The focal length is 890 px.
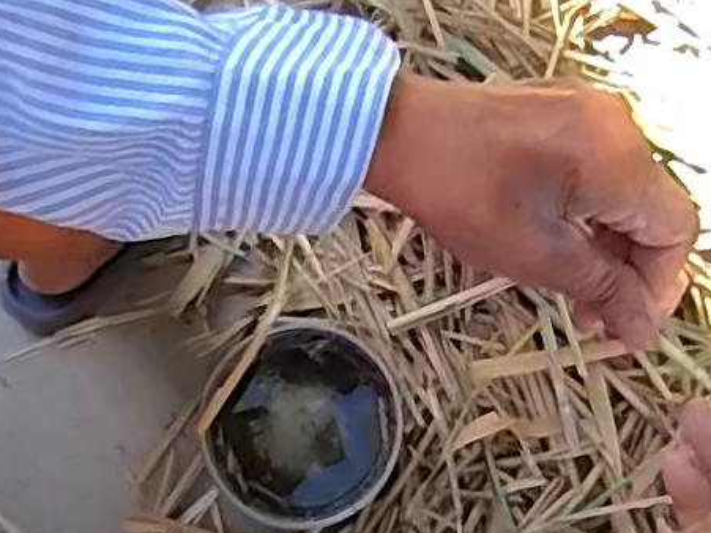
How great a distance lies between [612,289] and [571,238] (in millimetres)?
26

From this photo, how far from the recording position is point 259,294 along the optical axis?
2.700ft

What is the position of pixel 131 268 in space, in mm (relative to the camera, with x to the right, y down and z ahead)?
(-201, 2, 817)

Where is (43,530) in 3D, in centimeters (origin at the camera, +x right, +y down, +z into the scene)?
(-26.7, 22.6, 78.3)

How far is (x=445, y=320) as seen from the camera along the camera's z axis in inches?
30.38

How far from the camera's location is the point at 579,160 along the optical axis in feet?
0.957

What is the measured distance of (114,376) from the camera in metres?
0.813

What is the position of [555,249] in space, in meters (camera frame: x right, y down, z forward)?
(0.072, -0.006, 0.315)

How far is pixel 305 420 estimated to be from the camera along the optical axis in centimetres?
79.2

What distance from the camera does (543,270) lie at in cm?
31.9

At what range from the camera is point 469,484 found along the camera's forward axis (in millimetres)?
781

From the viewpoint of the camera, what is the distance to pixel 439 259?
0.783 m

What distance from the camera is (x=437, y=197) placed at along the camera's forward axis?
30.8 cm
